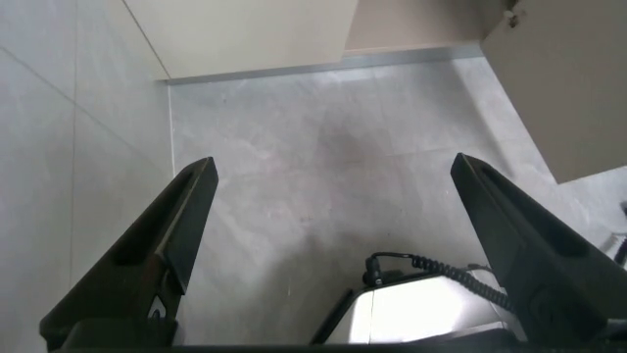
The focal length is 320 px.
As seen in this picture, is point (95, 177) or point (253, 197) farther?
point (253, 197)

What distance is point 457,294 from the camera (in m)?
0.510

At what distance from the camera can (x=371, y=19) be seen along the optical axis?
76.4 cm

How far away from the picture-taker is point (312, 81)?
33.23 inches

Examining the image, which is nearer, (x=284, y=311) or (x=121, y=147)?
(x=121, y=147)

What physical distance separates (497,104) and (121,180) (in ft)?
3.033

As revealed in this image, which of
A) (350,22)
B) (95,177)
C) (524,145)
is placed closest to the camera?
(95,177)

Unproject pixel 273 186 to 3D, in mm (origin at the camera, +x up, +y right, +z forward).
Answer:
(-13, -92, 764)

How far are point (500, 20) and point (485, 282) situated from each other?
23.19 inches

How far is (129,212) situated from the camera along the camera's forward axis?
503mm

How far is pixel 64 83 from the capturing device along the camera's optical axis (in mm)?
372

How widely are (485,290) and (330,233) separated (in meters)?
0.341

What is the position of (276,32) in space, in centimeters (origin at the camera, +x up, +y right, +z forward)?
(28.3, -6.8, 61.0)

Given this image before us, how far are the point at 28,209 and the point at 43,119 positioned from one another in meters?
0.097

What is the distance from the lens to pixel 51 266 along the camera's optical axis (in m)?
0.322

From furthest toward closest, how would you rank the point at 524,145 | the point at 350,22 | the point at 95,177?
the point at 524,145 → the point at 350,22 → the point at 95,177

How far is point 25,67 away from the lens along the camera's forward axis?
31.2 cm

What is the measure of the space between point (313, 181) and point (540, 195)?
59.7cm

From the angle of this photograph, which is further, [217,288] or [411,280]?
[217,288]

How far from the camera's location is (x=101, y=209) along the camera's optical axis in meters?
0.425

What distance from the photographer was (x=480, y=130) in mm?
861

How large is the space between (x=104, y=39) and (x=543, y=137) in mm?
871

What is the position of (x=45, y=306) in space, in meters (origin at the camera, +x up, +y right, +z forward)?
(-0.121, -0.258, 0.306)
